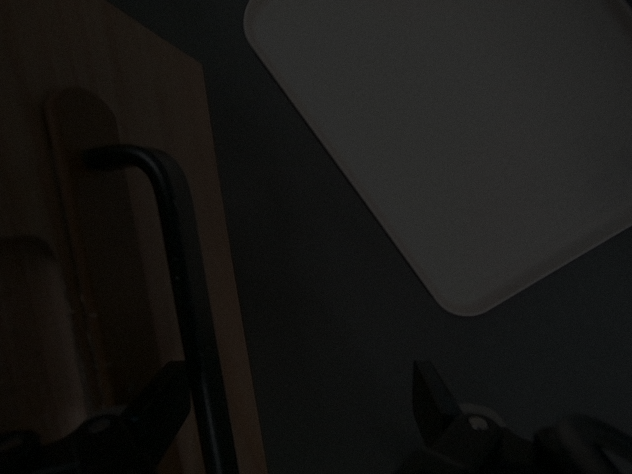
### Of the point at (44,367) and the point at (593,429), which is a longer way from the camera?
point at (44,367)

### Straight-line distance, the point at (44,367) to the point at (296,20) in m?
0.355

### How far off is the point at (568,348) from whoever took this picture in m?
0.367

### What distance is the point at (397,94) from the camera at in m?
0.363

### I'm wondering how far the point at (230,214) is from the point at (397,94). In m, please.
0.211

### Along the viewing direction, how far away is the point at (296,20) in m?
0.370

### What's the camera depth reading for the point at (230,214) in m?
0.415

